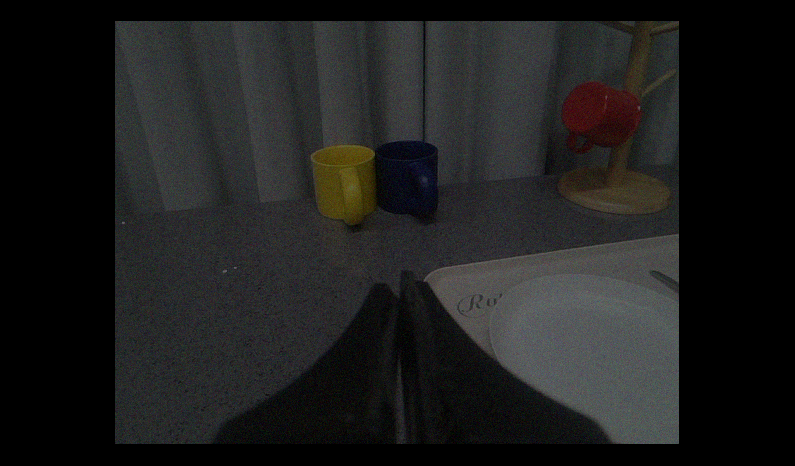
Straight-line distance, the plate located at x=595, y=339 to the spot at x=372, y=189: 337 millimeters.
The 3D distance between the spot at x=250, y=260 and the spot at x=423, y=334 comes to 461 millimeters.
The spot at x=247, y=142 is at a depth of 643 millimeters.
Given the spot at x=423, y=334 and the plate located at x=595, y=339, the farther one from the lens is the plate located at x=595, y=339.
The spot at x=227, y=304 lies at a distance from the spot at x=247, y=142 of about 287 millimeters.
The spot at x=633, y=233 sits 534 millimeters from the camera.
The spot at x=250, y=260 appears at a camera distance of 513 millimeters.
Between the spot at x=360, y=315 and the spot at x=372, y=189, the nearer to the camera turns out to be the spot at x=360, y=315.
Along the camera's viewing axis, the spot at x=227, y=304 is 441 millimeters out.
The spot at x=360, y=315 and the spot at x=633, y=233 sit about 526 millimeters from each other.
